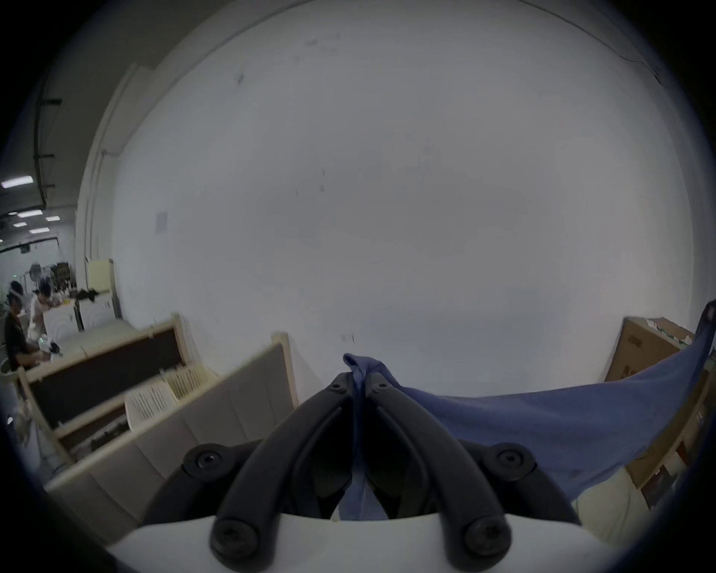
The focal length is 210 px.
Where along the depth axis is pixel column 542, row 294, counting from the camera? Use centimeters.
52.8 cm

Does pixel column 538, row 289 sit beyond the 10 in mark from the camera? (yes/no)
Yes

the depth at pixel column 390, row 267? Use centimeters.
65.8 cm

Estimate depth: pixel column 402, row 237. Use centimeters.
63.0 cm

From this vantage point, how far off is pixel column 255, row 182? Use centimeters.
73.9 cm

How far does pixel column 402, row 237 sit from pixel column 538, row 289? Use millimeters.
490 mm

